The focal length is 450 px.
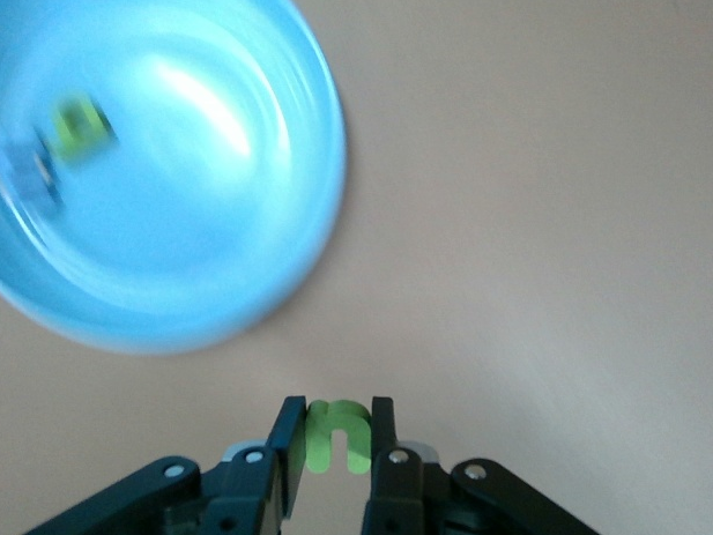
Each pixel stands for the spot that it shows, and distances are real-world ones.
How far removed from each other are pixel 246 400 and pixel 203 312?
0.190ft

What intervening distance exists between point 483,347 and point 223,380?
0.15 meters

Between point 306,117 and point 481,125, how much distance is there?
3.75 inches

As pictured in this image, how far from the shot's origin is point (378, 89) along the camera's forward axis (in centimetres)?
24.2

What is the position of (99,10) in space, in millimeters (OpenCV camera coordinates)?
(-128, -128, 225)

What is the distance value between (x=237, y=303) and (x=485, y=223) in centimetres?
14.2

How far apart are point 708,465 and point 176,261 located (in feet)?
1.09

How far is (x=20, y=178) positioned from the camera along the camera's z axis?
231 mm

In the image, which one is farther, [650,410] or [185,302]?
[650,410]

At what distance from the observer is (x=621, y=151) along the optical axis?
24.8cm

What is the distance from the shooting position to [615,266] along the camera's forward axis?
0.25 m

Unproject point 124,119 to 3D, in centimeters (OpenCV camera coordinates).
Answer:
(-12.1, -7.7, 23.5)

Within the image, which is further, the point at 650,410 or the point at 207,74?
the point at 650,410

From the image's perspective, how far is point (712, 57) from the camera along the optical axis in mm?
245

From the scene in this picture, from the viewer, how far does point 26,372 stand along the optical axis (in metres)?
0.25

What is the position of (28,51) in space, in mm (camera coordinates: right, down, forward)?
(-163, -108, 226)

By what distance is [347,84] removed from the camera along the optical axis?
0.792 feet

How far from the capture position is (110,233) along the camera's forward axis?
0.24 meters

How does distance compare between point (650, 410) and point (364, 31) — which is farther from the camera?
point (650, 410)

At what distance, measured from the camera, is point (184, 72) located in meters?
0.23

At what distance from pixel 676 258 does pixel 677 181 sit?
0.143ft
